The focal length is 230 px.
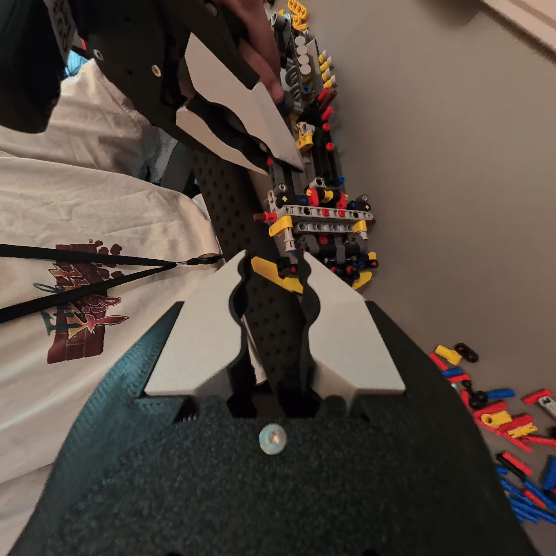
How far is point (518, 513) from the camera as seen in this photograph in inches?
6.73

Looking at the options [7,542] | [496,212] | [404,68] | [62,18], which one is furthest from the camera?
[7,542]

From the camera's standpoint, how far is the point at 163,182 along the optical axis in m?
0.572

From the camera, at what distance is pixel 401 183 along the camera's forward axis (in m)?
0.195

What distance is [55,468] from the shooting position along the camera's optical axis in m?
0.049

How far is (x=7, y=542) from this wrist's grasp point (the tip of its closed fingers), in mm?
375

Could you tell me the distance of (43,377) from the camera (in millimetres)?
248

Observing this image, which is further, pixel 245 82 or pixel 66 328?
pixel 66 328

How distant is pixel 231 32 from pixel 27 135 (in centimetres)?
35.4

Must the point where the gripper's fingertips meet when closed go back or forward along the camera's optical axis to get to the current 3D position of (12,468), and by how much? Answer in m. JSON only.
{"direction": "forward", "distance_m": 0.072}

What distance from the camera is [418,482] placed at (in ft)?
0.142

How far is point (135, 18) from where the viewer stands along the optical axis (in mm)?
127

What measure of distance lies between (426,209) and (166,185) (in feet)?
1.861

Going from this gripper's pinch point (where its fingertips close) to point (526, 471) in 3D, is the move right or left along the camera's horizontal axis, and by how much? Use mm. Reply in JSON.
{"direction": "right", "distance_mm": 175}

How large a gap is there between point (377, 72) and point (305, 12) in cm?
10.8

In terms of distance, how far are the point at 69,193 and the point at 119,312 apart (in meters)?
0.179

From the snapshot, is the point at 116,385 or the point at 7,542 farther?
the point at 7,542

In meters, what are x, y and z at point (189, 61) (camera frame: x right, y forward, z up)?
(-0.053, 0.140, 0.129)

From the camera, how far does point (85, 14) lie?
0.436 feet

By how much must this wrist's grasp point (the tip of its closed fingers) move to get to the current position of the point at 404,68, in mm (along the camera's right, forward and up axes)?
(100, 30, 149)

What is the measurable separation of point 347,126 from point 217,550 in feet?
0.890

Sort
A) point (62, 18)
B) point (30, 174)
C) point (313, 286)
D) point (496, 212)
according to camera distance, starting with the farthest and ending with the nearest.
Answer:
point (30, 174) > point (496, 212) > point (62, 18) > point (313, 286)

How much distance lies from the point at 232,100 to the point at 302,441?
0.603 ft

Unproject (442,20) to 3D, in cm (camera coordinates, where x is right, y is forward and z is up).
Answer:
(11.5, 16.3, 18.0)

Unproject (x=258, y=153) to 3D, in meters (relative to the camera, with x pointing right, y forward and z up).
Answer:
(-0.016, 0.189, 0.101)

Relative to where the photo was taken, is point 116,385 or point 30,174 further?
point 30,174

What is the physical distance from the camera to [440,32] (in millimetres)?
164
